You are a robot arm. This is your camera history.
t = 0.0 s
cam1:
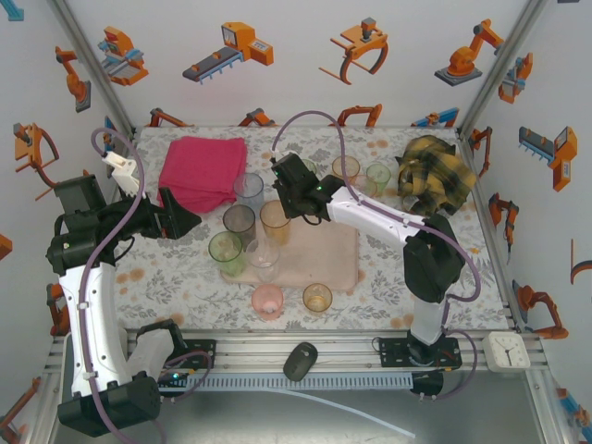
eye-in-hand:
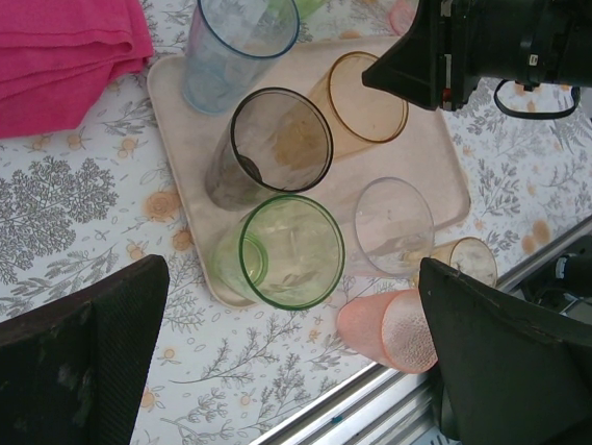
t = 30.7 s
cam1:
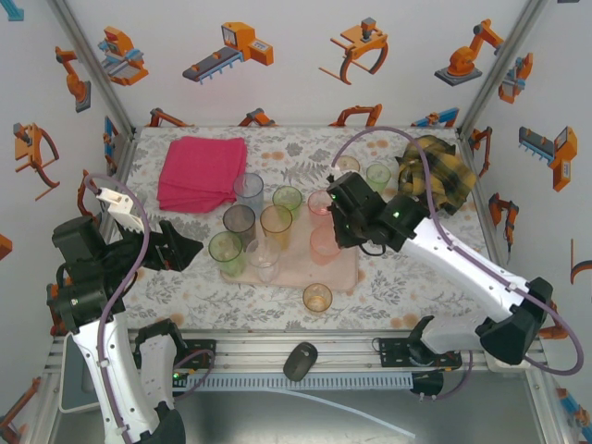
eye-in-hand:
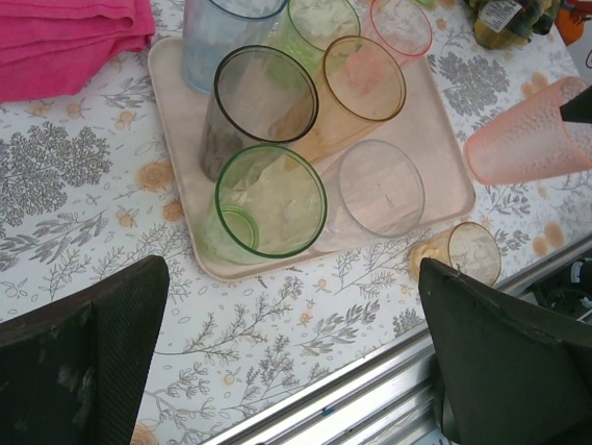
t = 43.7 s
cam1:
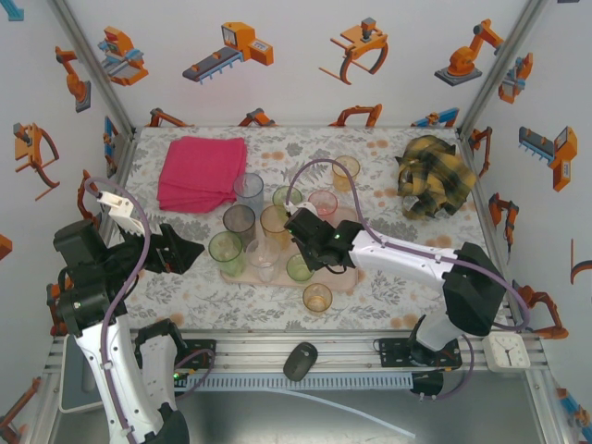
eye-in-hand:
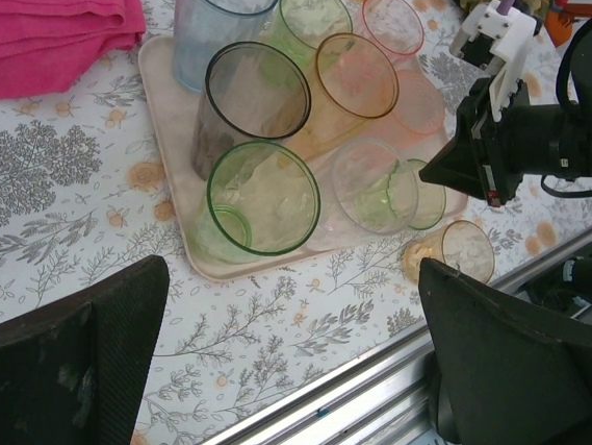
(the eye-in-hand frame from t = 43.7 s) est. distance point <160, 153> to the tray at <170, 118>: 1.6 in.
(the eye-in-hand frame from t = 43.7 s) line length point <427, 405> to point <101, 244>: 15.1 in.
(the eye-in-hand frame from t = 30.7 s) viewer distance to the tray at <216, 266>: 15.7 in.
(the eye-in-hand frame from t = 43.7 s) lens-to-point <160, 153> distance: 15.9 in.
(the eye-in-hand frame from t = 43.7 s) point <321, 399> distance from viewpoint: 16.2 in.
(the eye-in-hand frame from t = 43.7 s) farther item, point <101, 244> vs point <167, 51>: Point <167, 51>.
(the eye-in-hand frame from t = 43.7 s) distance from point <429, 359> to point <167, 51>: 17.9 in.
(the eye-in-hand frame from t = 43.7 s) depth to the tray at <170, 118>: 16.4 in.
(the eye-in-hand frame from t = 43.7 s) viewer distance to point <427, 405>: 18.1 in.
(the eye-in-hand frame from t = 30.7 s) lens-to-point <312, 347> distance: 16.7 in.
